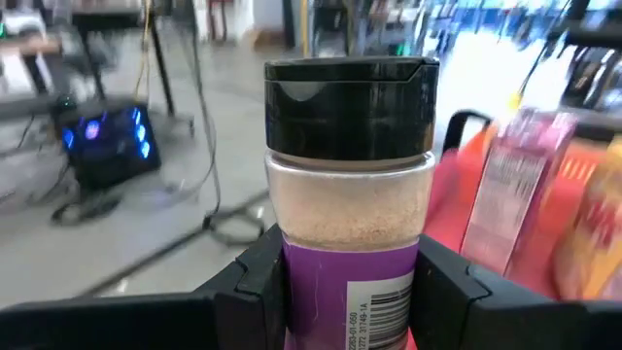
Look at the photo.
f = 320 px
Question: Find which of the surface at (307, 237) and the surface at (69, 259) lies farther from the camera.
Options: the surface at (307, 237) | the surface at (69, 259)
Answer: the surface at (69, 259)

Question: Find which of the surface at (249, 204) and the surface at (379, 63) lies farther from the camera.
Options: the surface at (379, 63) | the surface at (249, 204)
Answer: the surface at (249, 204)

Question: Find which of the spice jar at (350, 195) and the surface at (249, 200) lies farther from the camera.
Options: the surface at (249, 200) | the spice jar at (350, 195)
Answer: the surface at (249, 200)

